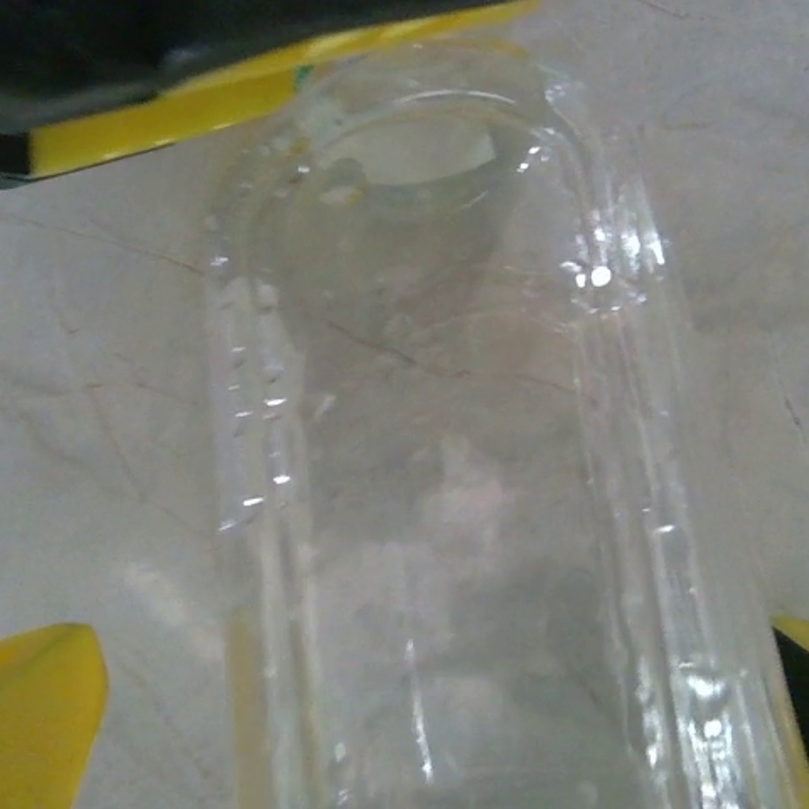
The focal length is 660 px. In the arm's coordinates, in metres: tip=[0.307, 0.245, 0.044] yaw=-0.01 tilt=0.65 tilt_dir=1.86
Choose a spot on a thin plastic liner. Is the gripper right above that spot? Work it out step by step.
Thin plastic liner: pixel (489, 616)
Where the gripper would land: (452, 620)
Error right in the image ≈ 0.007 m
Error up in the image ≈ 0.001 m
Image right, in the arm's axes = (cos(yaw), sin(yaw)) = (cos(-0.01), sin(-0.01)) = (1.000, -0.010)
Image up, in the arm's axes = (-sin(yaw), cos(yaw)) = (0.010, 1.000)
Move = error right × image right + error up × image up = 0.007 × (1.000, -0.010) + 0.001 × (0.010, 1.000) = (0.007, 0.001) m
New position = tip + move = (0.307, 0.245) + (0.007, 0.001) = (0.314, 0.246) m
Length of the move = √(0.007² + 0.001²) = 0.007 m
Lined up (within 0.02 m)? 0.007 < 0.02, so yes
